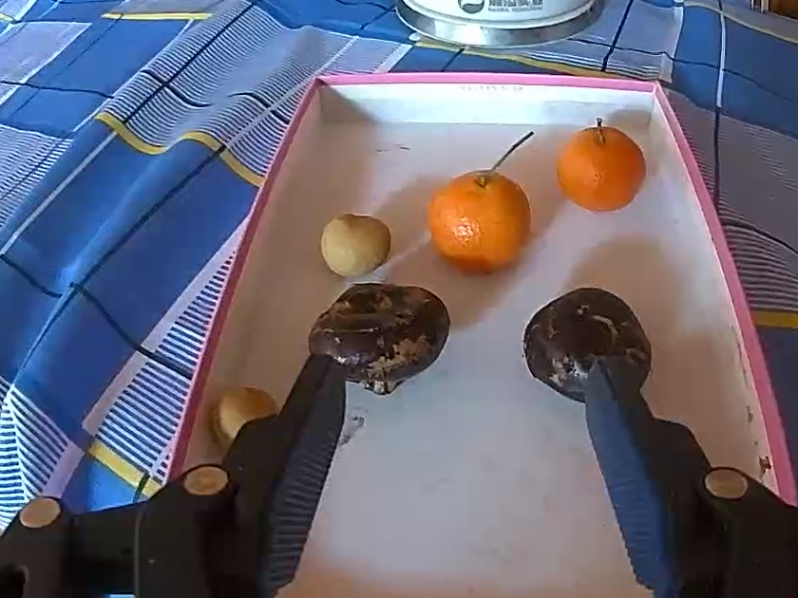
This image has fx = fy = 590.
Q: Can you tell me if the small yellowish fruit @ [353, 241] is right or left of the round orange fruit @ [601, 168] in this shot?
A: Left
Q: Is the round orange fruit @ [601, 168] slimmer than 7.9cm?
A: Yes
